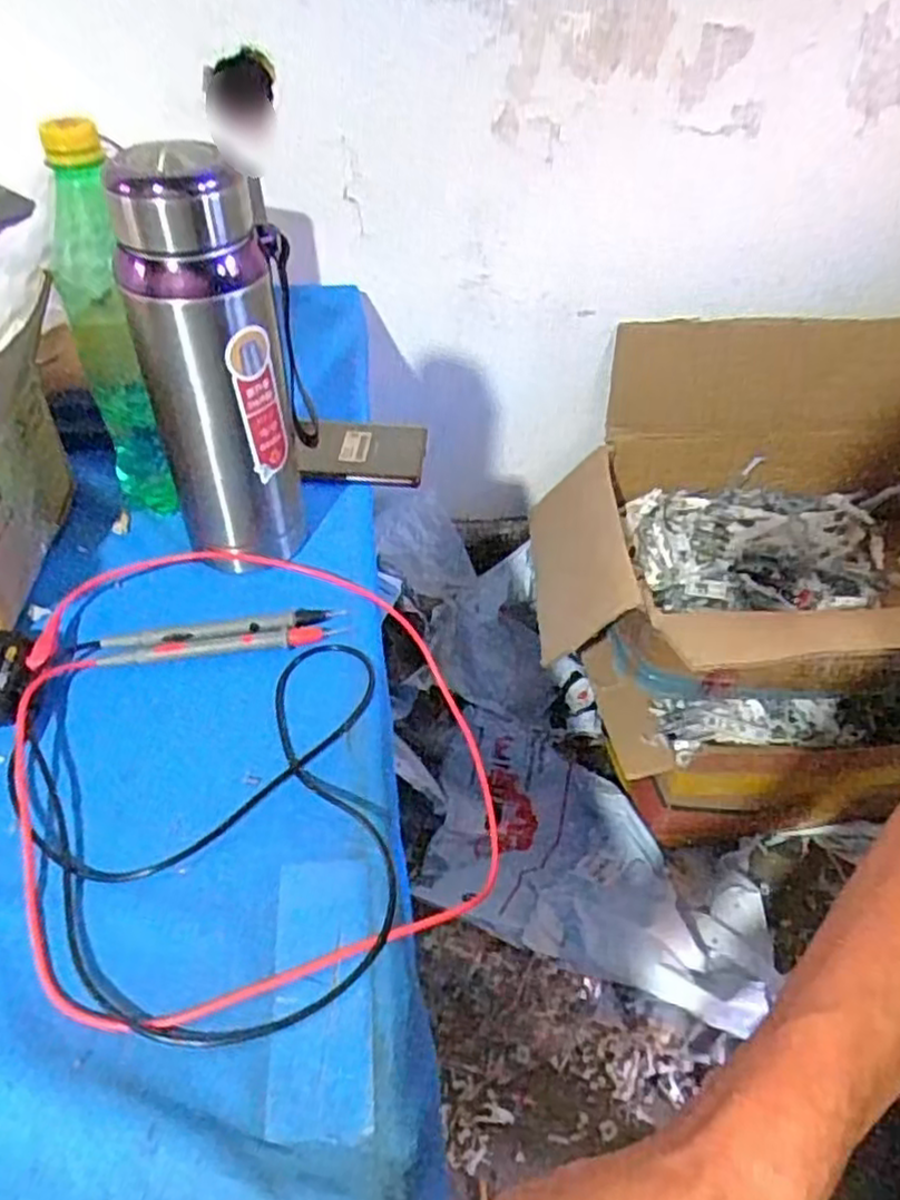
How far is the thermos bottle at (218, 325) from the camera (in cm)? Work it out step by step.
Edges: (188, 141), (232, 550)
True size ≈ 24.0 cm
Size in the image = √((232 − 188)² + (550 − 141)²) = 411 px
Focal length ≈ 800 px
Depth = focal length × true size / size in the image = 800 × 24.0 / 411 = 46.7 cm
